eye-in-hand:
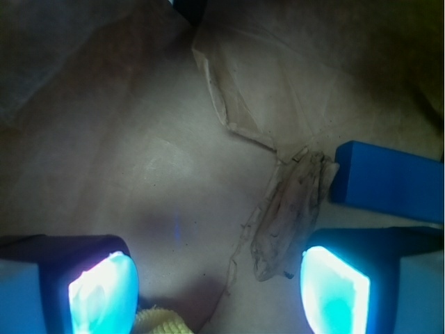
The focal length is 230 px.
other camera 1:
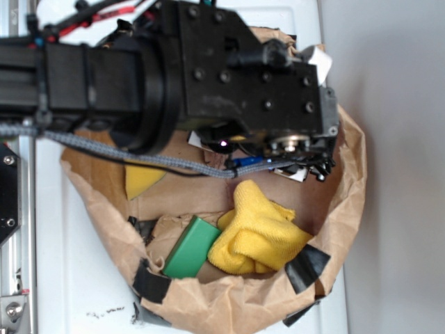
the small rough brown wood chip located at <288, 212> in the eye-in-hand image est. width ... 2.2 centimetres
